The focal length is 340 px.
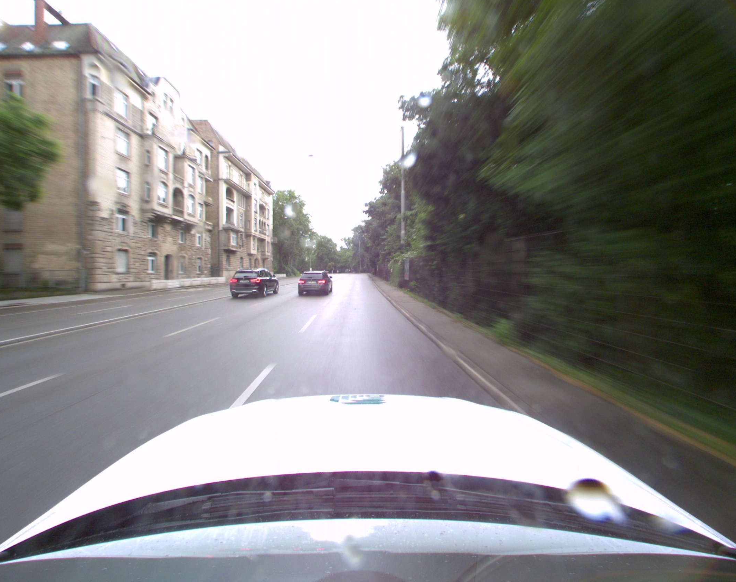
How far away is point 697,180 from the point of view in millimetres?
2408

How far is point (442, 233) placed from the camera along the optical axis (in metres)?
9.41

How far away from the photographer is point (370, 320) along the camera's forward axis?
33.0 feet

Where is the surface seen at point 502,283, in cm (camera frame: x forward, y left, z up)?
(751, -293, 18)

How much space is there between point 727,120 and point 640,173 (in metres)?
0.61

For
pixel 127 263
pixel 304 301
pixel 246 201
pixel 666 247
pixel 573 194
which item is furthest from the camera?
pixel 246 201

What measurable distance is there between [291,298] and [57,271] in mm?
20161

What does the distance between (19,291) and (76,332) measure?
23.7 metres

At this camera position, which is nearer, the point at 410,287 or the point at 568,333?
the point at 568,333

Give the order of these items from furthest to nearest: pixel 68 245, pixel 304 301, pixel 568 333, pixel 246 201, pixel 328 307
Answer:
pixel 246 201 > pixel 68 245 > pixel 304 301 > pixel 328 307 > pixel 568 333

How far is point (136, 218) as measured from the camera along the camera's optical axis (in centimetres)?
2869

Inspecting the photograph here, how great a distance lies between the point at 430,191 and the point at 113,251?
2831 centimetres

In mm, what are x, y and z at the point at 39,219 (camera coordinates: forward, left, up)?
(23999, 25001, 5359)

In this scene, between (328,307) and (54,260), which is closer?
(328,307)

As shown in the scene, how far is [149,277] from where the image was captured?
3049cm

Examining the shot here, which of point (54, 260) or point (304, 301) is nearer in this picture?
point (304, 301)

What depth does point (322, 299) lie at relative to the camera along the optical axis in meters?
16.6

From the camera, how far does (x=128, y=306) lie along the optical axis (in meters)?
14.8

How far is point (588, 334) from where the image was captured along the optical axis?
6162mm

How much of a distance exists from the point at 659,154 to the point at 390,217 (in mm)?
35580

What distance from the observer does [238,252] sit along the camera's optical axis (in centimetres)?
5310

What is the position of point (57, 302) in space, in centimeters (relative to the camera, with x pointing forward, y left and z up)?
(1814, 1749, -62)

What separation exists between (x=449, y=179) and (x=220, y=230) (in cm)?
4563
